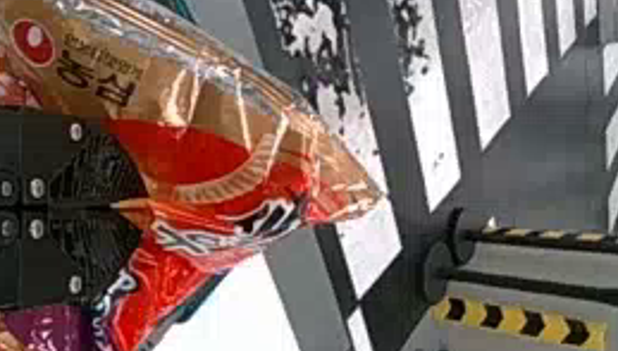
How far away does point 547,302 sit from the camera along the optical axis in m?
2.561

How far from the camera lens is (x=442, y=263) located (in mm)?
2645

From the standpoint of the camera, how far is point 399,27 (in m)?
2.347

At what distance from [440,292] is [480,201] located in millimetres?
778

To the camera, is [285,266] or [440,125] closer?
[285,266]

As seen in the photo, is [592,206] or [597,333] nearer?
[597,333]

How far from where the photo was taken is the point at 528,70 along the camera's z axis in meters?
3.768

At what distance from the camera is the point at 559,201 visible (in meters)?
4.617

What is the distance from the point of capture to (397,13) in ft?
7.645

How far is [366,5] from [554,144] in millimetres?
2970

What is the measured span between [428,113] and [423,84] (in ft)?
0.482

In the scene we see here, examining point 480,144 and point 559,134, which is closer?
point 480,144

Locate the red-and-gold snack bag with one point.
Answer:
(194, 156)

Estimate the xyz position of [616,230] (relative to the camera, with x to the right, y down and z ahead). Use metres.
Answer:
(4.259, 0.767, 7.156)

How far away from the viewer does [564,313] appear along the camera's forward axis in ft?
8.136

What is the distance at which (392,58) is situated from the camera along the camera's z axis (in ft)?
7.568

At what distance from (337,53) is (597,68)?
4706 millimetres

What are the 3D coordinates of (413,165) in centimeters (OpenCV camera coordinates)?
(50.1, -4.2, 249.5)
